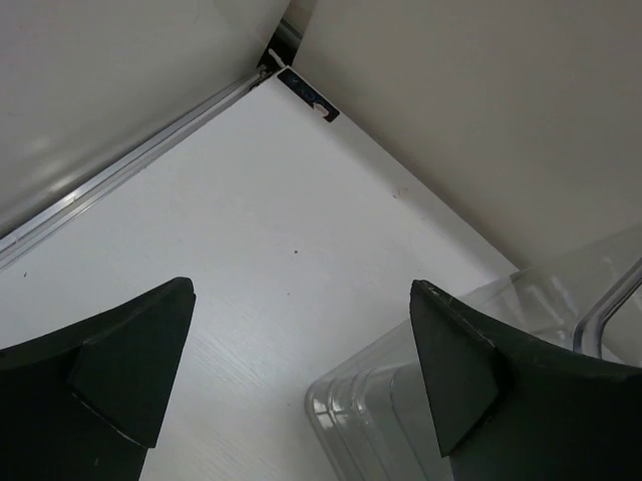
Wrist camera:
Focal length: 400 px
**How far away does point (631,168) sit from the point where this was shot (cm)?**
47 cm

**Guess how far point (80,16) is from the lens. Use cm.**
30 cm

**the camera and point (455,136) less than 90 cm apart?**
Yes

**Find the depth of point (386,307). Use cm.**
52 cm

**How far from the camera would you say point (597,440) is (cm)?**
6 cm

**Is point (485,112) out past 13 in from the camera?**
Yes

